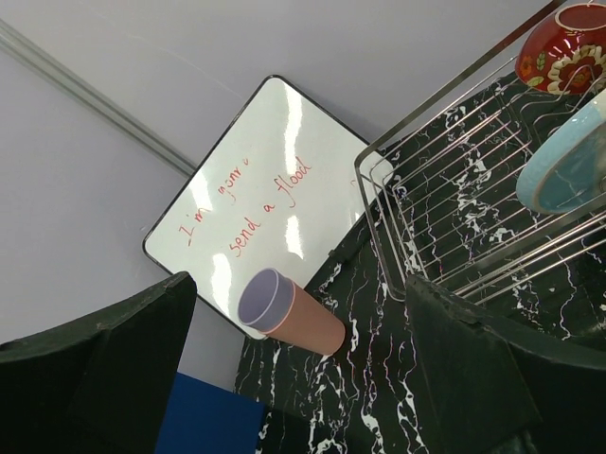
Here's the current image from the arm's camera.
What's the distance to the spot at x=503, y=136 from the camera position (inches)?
22.2 inches
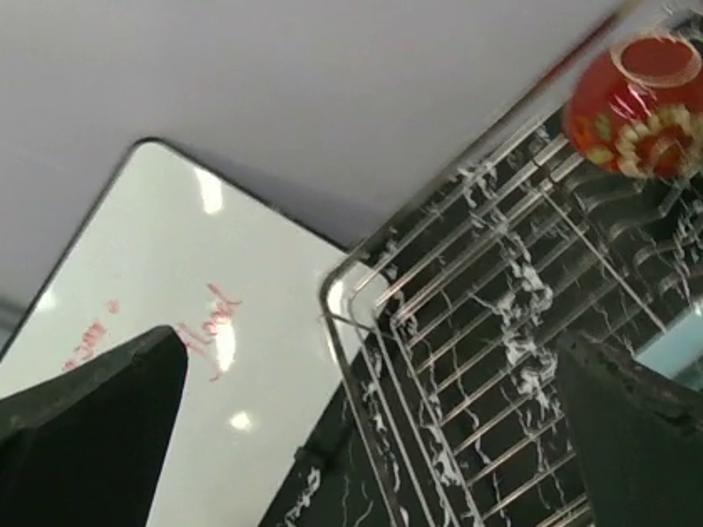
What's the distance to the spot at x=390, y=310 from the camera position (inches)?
27.1 inches
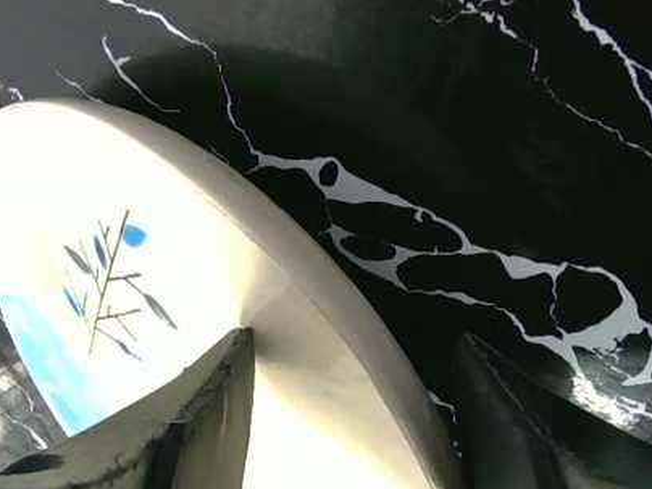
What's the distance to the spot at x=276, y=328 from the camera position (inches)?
5.9 inches
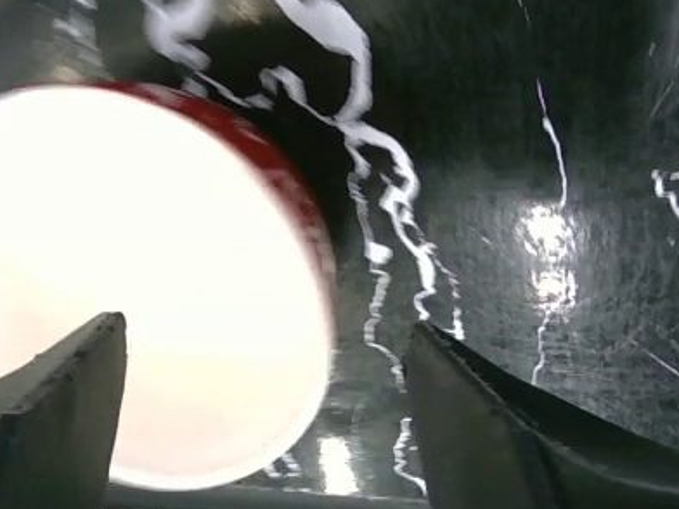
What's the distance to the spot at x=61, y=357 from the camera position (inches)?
4.5 inches
